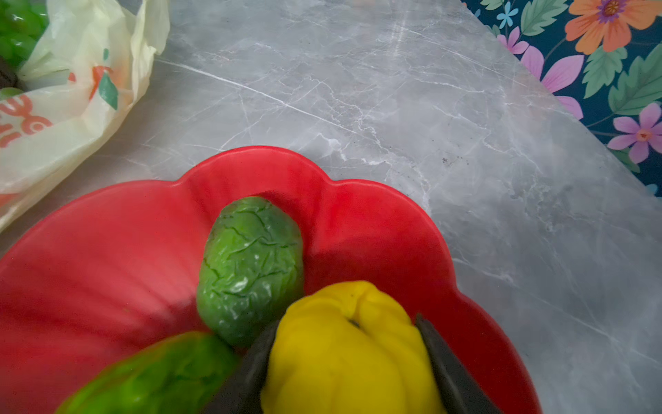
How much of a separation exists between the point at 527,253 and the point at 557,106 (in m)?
0.20

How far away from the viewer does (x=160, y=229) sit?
0.440 ft

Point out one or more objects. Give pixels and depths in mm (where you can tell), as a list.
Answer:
- smoother green fruit (161, 376): 87 mm
- yellow lemon (351, 366)
- wrinkled green fruit (251, 265): 108 mm

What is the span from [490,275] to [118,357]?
0.24 meters

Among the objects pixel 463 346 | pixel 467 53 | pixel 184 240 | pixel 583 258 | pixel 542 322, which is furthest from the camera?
pixel 467 53

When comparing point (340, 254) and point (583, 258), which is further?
point (583, 258)

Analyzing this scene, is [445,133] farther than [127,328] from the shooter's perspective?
Yes

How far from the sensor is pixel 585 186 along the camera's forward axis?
0.23m

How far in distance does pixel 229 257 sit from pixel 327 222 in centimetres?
6.2

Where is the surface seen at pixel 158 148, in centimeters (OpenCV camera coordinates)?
(-15.5, -4.0, 19.2)

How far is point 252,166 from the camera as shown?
14.4cm

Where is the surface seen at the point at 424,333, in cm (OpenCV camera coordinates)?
(2.9, 4.6, 8.6)

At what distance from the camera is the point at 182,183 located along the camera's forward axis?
0.13m

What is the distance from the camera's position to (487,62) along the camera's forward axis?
11.85 inches

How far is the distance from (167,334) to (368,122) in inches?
8.55

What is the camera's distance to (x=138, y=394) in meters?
0.08

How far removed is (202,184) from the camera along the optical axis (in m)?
0.14

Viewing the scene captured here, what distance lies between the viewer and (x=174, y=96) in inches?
8.60
